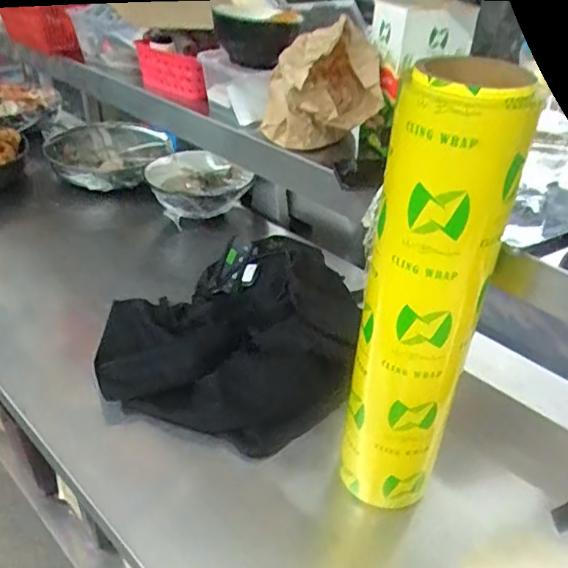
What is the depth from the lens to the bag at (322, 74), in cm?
64.4
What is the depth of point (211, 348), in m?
0.708
